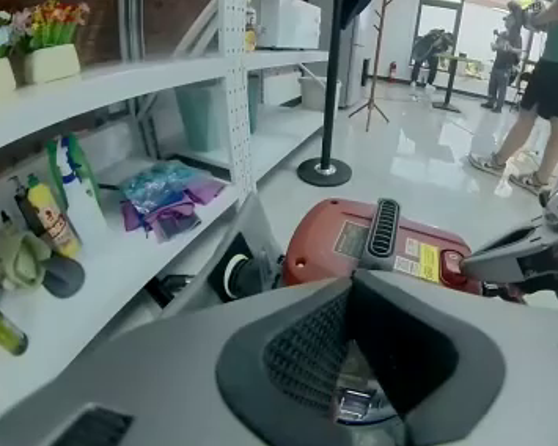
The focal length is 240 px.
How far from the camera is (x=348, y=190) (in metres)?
1.115

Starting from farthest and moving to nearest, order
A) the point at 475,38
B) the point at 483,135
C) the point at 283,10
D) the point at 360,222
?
the point at 475,38 > the point at 483,135 > the point at 283,10 > the point at 360,222

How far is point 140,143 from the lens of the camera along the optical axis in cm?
107.8

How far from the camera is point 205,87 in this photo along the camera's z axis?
89.3 centimetres

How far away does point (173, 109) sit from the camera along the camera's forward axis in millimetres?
1158

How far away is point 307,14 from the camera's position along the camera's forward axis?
91.6 cm

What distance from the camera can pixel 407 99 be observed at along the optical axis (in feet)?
8.888

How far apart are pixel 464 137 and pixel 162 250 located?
2344 mm

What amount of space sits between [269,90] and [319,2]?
3.474ft

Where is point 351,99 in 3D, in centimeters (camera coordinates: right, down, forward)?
(72.0, -129.1, 218.5)

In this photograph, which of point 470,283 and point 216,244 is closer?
point 470,283

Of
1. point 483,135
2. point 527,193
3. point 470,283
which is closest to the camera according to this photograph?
point 470,283

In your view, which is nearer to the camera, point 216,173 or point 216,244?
point 216,244

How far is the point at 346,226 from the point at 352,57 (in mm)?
2271

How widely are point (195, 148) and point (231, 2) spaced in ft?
2.180

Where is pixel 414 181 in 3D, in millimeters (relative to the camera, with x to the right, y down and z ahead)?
(729, -205, 1142)

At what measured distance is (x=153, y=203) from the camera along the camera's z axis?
2.250 feet

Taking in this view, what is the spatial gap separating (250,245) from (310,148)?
1.246 meters

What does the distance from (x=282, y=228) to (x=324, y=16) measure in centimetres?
210.5

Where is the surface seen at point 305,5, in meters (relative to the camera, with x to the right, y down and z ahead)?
(0.064, -1.064, 0.873)

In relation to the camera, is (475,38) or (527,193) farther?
(475,38)

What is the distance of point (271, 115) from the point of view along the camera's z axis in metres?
1.462

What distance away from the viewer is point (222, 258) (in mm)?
323
